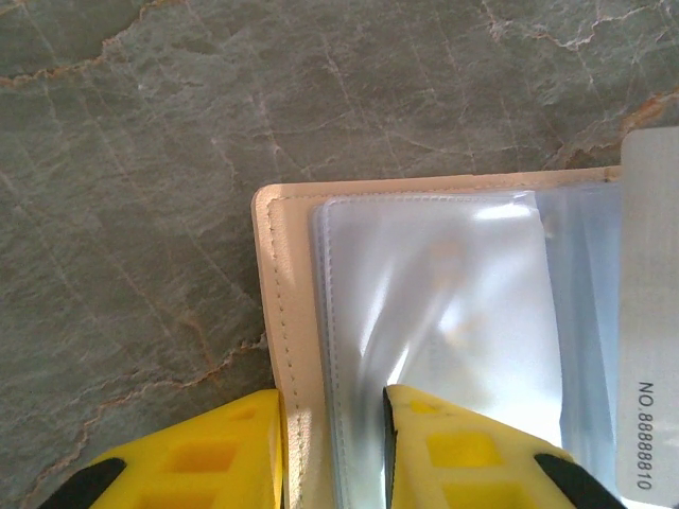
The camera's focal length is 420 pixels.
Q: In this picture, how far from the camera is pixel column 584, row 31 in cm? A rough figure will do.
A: Roughly 13 cm
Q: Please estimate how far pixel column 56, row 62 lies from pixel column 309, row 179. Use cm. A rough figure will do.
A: Roughly 6 cm
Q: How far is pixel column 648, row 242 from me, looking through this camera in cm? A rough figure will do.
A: Roughly 9 cm
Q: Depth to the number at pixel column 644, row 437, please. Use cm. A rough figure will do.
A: Roughly 9 cm
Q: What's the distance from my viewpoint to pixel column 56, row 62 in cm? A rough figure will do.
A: Roughly 9 cm
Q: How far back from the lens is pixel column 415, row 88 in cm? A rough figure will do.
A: Roughly 11 cm
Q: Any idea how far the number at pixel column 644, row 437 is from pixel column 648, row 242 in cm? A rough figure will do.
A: Roughly 4 cm
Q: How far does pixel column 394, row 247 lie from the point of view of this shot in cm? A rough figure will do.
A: Roughly 9 cm
